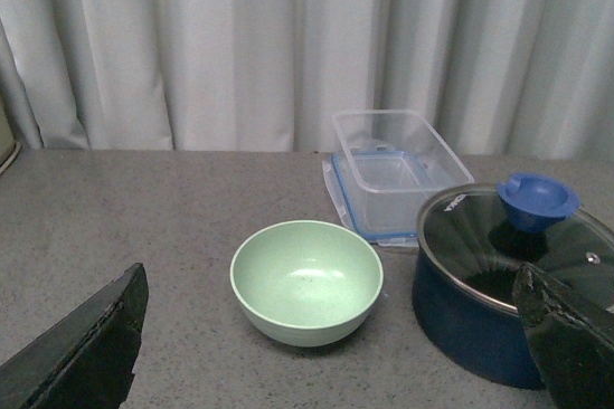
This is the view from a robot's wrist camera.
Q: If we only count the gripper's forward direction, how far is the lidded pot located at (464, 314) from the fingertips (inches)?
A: ~6.7 in.
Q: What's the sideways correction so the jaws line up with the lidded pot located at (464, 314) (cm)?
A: Right 13.1 cm.
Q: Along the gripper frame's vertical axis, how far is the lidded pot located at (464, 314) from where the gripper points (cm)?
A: Down 19.8 cm.
